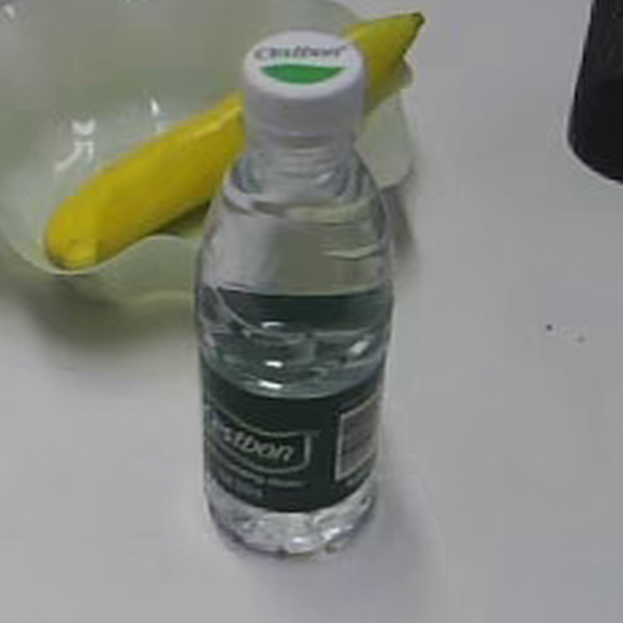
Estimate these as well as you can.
Is the bottle supposed to come closer to the camera or go farther from the camera to get to the banana?
[A] farther [B] closer
A
Imagine someone sliding the banana over to the bottle. Right or left, in the image?
[A] left [B] right
B
Do you think the bottle is too wide for the gripper fingers if they open to 0.03 m?
[A] Yes [B] No
A
The banana is the goal: which vertical direction on screen gets the bottle there?
[A] down [B] up
B
